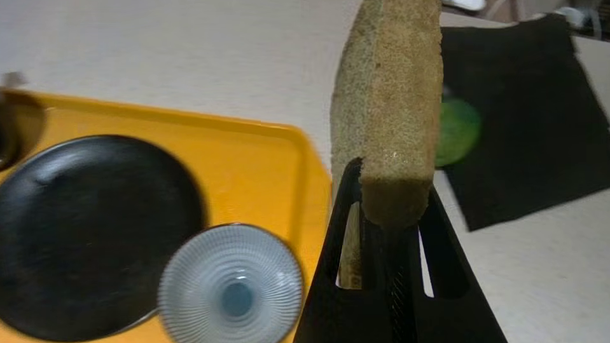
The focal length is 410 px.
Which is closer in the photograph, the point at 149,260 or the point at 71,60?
the point at 149,260

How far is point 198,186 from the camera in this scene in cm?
42.8

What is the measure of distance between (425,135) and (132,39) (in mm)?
523

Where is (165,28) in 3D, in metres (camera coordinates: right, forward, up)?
(-0.170, 0.534, 0.177)

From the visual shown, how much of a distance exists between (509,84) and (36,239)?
0.565 metres

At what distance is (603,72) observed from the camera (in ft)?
1.784

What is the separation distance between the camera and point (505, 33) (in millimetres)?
565

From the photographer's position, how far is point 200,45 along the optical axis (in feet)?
1.727

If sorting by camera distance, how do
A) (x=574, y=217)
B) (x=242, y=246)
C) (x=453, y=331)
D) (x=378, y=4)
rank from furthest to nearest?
(x=574, y=217) → (x=242, y=246) → (x=378, y=4) → (x=453, y=331)

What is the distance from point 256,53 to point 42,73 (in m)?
0.239

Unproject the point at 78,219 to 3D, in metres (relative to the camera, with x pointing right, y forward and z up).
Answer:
(-0.217, 0.417, -0.047)

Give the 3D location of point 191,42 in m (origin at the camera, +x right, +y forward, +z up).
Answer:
(-0.138, 0.527, 0.159)

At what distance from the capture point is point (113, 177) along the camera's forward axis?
434 mm

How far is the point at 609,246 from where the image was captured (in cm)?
43.7

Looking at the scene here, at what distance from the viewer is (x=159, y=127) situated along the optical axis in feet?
1.548

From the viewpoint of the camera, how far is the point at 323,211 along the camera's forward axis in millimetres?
413

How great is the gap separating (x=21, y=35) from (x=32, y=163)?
18.5cm

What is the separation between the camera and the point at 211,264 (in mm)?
385

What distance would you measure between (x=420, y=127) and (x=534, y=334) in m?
0.418

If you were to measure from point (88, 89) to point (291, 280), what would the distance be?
12.81 inches

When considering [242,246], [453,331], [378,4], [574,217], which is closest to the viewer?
[453,331]

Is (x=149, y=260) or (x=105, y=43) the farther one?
(x=105, y=43)

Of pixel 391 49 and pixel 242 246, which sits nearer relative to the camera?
pixel 391 49
